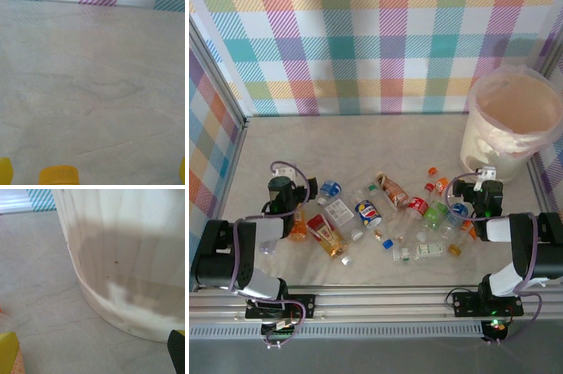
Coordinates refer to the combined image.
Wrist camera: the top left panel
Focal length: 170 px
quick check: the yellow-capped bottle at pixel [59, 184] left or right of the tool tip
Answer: left
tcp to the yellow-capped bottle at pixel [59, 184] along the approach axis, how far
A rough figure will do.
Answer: around 1 centimetre
